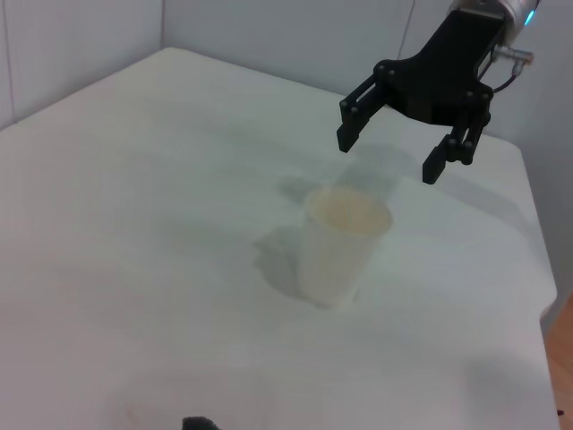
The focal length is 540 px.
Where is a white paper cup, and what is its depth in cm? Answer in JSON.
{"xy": [346, 221], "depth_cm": 46.0}
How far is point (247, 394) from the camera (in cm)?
36.6
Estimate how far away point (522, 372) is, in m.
0.441
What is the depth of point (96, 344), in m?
0.377
